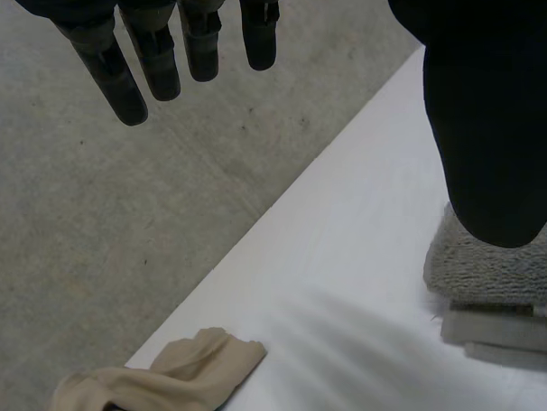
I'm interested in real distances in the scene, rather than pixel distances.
As the crow flies, the spot at (409, 302) to the spot at (32, 101) is 60.4 cm.
The camera is separated from the spot at (409, 302) by 28.9 cm.
The distance from the camera to the spot at (312, 384) is 29.1 cm.
Checking the spot at (304, 20) against the spot at (32, 101), the farther from the camera turns out to be the spot at (304, 20).
